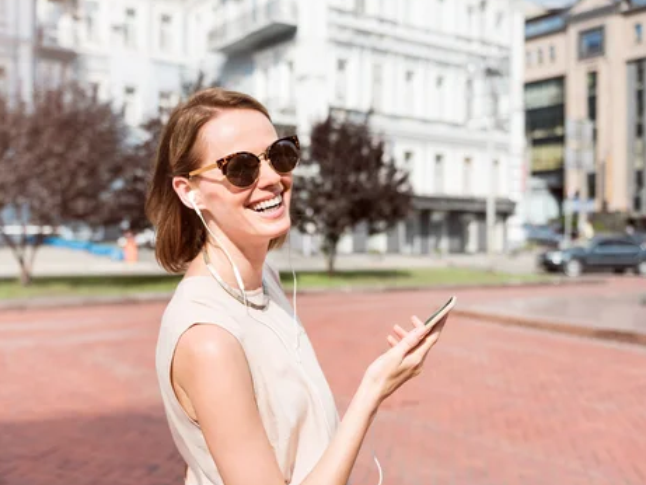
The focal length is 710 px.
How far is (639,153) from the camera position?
232 ft

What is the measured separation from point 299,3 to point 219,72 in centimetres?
844

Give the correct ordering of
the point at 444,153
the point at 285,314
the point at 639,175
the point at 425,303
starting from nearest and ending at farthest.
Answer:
1. the point at 285,314
2. the point at 425,303
3. the point at 444,153
4. the point at 639,175

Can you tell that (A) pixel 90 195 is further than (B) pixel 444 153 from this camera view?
No

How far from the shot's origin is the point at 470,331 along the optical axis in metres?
12.1

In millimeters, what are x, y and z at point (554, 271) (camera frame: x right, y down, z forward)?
(9346, 1160, 29043)

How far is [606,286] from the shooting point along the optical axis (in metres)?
23.5

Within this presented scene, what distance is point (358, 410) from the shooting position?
1.56m

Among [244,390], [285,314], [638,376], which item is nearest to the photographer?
[244,390]

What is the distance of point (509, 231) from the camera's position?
43.7 m

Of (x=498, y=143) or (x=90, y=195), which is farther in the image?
(x=498, y=143)

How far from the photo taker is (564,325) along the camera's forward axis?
465 inches

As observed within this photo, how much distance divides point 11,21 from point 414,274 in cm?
2419

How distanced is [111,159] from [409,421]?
15.2 metres

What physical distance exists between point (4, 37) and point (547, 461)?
37.1 meters

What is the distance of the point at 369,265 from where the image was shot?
31.0 meters

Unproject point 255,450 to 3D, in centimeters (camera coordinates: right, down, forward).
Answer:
(-14, 42, 145)

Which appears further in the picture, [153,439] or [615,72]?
[615,72]

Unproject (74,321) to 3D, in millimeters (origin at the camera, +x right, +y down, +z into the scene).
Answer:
(-4552, 1453, 12982)

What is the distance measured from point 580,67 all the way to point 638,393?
241ft

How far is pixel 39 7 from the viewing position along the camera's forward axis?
36.1 meters

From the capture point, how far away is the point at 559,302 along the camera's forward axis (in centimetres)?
1588

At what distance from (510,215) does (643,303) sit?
28.1 meters
